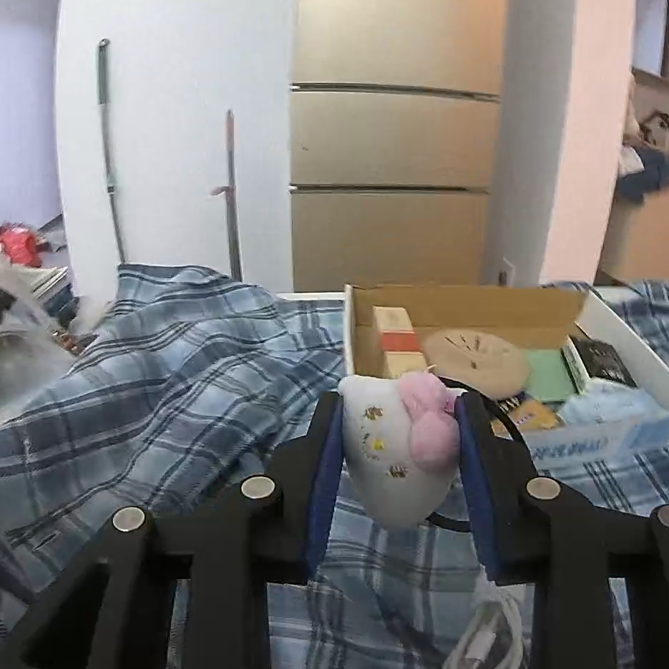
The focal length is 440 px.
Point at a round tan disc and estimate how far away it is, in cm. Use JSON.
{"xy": [475, 358], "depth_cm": 29.9}
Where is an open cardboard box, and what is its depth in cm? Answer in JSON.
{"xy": [607, 438], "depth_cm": 24.7}
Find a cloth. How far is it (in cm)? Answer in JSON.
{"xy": [149, 401], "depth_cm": 24.9}
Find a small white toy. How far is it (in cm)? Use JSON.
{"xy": [390, 451], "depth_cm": 11.0}
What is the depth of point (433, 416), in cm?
11.1
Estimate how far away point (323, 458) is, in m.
0.090
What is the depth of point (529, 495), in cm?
7.4
